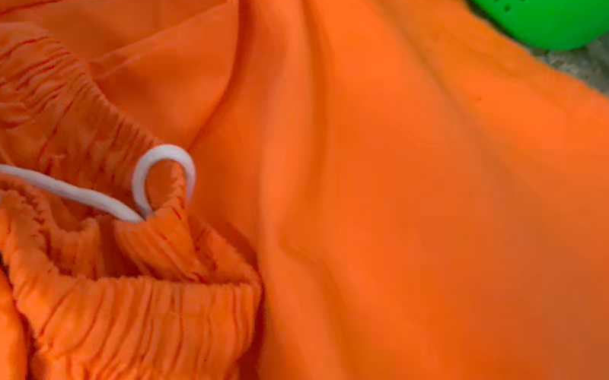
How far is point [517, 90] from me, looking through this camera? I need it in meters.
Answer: The depth is 0.249 meters.
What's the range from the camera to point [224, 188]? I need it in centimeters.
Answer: Approximately 21.9 centimeters.
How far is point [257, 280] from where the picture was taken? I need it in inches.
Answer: Approximately 7.6 inches.
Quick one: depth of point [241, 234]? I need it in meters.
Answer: Its depth is about 0.210 meters.
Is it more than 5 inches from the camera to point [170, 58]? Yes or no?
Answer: Yes.
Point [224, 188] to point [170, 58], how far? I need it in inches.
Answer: Best guess: 2.3 inches.
